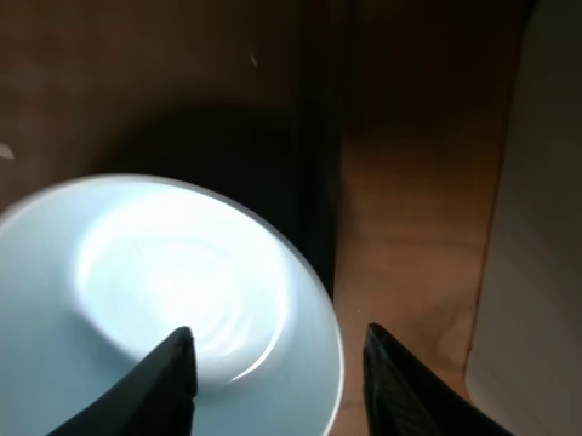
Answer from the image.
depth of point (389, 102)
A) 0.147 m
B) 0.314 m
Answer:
A
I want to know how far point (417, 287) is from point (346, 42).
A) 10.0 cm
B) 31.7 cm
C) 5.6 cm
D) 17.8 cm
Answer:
A
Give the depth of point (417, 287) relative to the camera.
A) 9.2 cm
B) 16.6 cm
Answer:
B
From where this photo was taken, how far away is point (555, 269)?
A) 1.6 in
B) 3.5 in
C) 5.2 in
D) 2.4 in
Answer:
C
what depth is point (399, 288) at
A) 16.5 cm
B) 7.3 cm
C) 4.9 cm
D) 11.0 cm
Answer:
A
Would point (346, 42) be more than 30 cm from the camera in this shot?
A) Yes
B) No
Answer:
B
